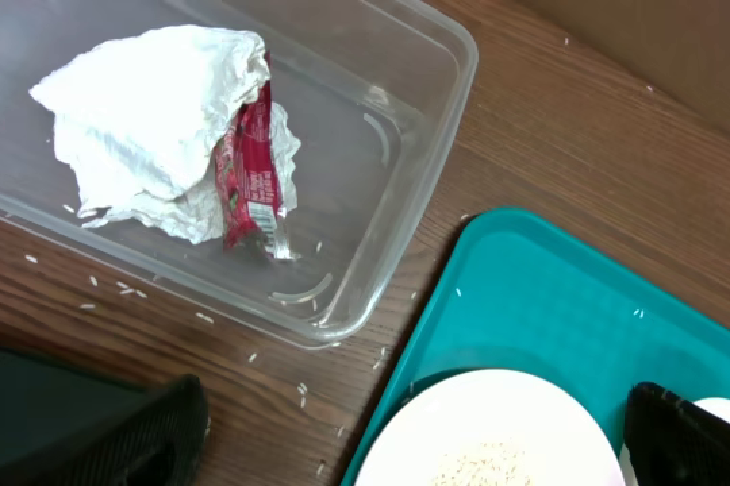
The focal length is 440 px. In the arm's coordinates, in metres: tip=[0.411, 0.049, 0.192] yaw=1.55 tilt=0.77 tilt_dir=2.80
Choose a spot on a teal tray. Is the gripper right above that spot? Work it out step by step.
Teal tray: pixel (544, 319)
Where the gripper would land: (324, 376)
Offset right in the image ≈ 0.158 m
Offset up in the image ≈ 0.041 m
Image right, in the arm's axes = (cos(yaw), sin(yaw)) = (cos(1.55), sin(1.55)) = (0.021, 1.000)
Image up, in the arm's axes = (-sin(yaw), cos(yaw)) = (-1.000, 0.021)
Move = offset right × image right + offset up × image up = 0.158 × (0.021, 1.000) + 0.041 × (-1.000, 0.021) = (-0.038, 0.159) m
Target = tip + move = (0.411, 0.049) + (-0.038, 0.159) = (0.373, 0.208) m
Length of the move = √((-0.038)² + 0.159²) = 0.163 m
Lined up (within 0.02 m)? 0.163 ≥ 0.02, so no
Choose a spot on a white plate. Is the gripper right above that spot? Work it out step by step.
White plate: pixel (490, 405)
Where the gripper would land: (324, 376)
Offset right in the image ≈ 0.106 m
Offset up in the image ≈ -0.018 m
Image right, in the arm's axes = (cos(yaw), sin(yaw)) = (cos(1.55), sin(1.55)) = (0.021, 1.000)
Image up, in the arm's axes = (-sin(yaw), cos(yaw)) = (-1.000, 0.021)
Move = offset right × image right + offset up × image up = 0.106 × (0.021, 1.000) + (-0.018) × (-1.000, 0.021) = (0.020, 0.106) m
Target = tip + move = (0.411, 0.049) + (0.020, 0.106) = (0.431, 0.155) m
Length of the move = √(0.020² + 0.106²) = 0.108 m
Lined up (within 0.02 m)? 0.108 ≥ 0.02, so no
